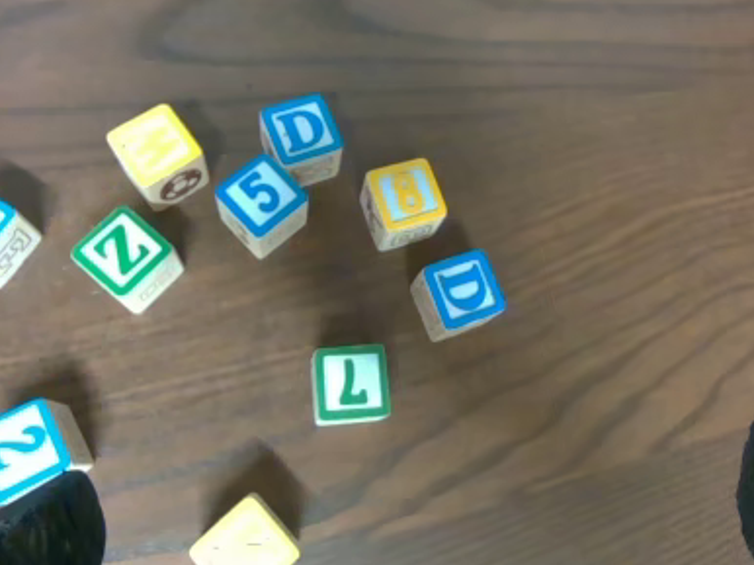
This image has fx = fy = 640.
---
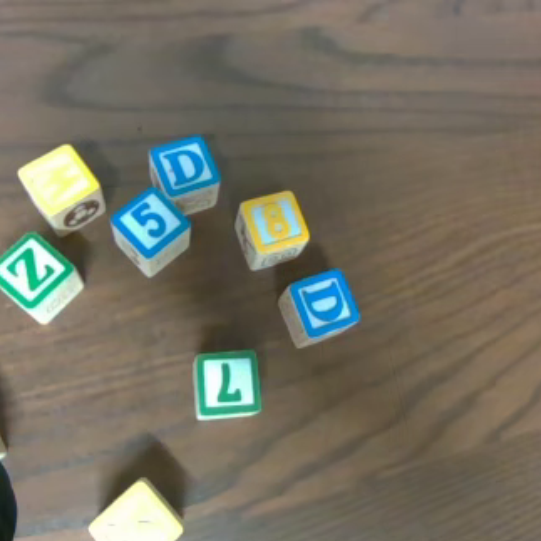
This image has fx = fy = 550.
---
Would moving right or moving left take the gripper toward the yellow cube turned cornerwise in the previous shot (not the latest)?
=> Left.
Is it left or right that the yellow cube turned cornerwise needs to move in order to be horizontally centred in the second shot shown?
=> Right.
